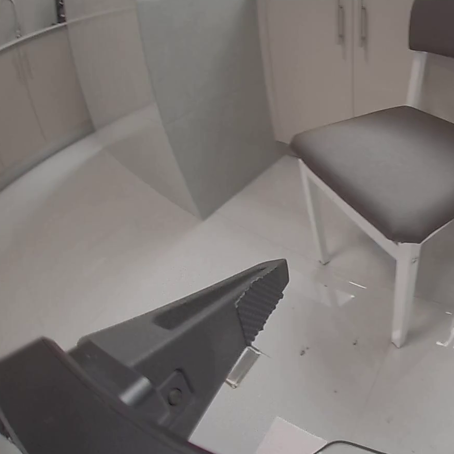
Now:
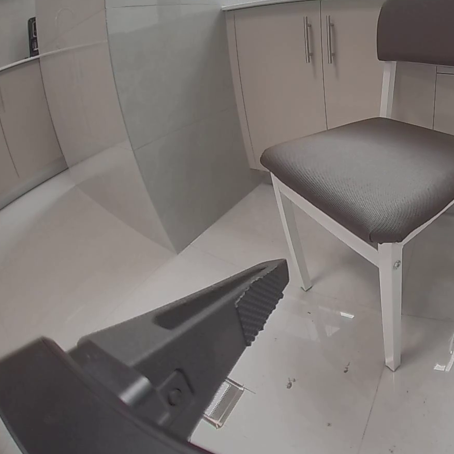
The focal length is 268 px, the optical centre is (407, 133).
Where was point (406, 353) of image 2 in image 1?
[411, 332]
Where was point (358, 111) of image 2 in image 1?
[385, 98]
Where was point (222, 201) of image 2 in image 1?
[248, 171]
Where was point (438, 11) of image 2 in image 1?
out of view
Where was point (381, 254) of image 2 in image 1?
[400, 250]
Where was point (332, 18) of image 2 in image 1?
[364, 2]
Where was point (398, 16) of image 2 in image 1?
[433, 9]
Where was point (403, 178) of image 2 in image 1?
[426, 179]
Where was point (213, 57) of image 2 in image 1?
[244, 33]
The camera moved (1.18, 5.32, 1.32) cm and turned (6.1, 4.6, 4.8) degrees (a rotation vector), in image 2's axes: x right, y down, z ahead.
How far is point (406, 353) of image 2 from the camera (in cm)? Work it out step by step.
In image 1: (411, 332)
Lens distortion: too large to triangulate
Depth by eye ≈ 52.6 cm
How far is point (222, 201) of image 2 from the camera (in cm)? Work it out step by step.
In image 1: (248, 171)
Lens distortion: too large to triangulate
Depth by eye ≈ 92.9 cm
